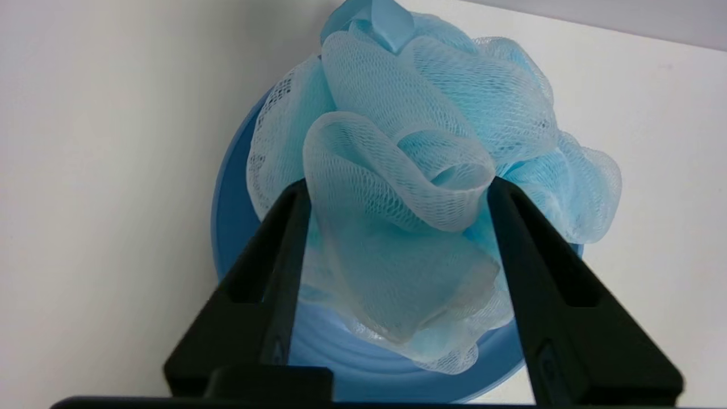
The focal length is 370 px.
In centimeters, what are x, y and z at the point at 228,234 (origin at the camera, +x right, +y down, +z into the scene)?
(-7.4, 1.5, 19.7)

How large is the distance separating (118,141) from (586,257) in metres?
0.301

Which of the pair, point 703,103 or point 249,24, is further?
point 703,103

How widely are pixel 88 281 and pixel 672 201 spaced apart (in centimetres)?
37.5

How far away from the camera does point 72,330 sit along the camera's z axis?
210mm

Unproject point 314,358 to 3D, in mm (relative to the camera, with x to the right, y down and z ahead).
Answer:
(-29, 85, 206)

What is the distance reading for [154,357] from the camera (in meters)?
0.214

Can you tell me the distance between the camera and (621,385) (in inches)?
2.42

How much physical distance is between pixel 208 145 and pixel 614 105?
0.871ft

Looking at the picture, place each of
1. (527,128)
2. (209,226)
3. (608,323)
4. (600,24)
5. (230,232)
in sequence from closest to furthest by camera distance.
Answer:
(608,323), (527,128), (230,232), (209,226), (600,24)

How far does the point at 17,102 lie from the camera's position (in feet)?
0.692

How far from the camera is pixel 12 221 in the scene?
0.209 meters

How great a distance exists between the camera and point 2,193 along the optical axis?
20.9 centimetres

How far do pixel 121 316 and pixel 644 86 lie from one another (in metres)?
0.365

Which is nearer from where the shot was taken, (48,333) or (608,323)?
(608,323)

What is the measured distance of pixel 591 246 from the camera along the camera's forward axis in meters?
0.241

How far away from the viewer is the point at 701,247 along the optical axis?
250mm

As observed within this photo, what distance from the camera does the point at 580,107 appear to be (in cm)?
24.4

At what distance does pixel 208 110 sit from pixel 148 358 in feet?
0.494

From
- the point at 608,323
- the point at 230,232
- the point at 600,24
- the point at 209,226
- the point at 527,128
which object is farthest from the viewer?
the point at 600,24

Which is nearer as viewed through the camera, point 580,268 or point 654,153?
point 580,268

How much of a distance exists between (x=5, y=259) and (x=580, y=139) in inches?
14.07

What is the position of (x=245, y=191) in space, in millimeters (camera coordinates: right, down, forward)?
(-67, -8, 203)
